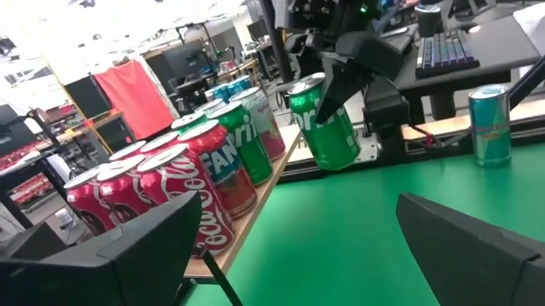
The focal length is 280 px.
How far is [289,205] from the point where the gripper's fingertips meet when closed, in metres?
0.513

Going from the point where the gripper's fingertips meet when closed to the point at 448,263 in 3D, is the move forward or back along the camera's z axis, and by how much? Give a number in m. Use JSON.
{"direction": "back", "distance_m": 0.030}

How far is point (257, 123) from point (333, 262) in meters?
0.248

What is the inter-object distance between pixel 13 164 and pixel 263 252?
2983 mm

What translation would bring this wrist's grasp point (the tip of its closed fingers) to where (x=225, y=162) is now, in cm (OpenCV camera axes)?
(-7.0, -1.0, 22.1)

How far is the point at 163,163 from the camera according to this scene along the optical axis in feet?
0.868

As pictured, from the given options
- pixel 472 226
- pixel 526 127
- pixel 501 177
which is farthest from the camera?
pixel 526 127

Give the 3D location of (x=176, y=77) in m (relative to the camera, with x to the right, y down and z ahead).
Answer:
(-1.394, -1.104, 3.898)

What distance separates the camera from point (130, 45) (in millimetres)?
4893

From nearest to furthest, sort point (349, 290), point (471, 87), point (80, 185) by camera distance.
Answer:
point (80, 185), point (349, 290), point (471, 87)

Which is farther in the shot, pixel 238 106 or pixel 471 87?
pixel 471 87

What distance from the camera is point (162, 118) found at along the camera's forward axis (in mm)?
5204

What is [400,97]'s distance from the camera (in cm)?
54.1

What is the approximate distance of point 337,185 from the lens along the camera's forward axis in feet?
2.005

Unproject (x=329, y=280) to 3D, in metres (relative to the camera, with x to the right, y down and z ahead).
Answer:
(0.081, 0.184, 0.404)

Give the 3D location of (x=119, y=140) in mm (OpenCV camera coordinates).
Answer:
(-2353, -224, 4150)

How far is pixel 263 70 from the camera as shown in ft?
16.040

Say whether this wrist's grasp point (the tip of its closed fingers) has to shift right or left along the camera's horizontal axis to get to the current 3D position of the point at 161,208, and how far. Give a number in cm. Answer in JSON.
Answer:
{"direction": "left", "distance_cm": 4.6}

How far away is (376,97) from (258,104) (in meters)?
0.260

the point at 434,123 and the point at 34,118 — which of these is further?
the point at 34,118

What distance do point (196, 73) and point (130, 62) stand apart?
71.16 inches

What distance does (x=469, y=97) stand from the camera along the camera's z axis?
17.84 inches

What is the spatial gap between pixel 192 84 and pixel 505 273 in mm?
4068

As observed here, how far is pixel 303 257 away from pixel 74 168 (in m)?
3.553

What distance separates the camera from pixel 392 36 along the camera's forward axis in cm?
109.5

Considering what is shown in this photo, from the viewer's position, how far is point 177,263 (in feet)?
0.287
